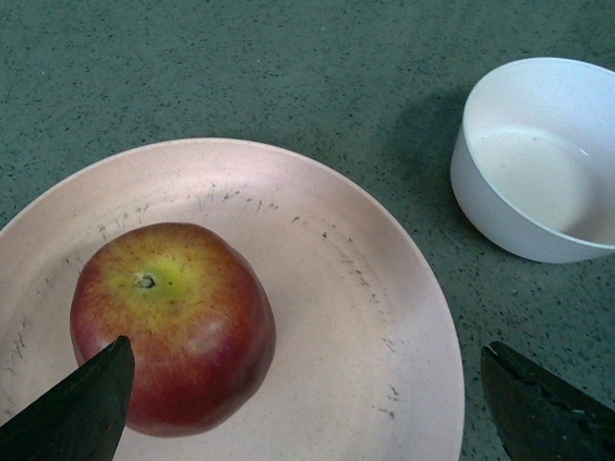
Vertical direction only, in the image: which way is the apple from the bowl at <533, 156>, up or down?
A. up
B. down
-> B.
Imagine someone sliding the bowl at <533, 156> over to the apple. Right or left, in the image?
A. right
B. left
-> B.
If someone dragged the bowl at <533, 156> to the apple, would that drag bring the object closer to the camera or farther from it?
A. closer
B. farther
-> A.
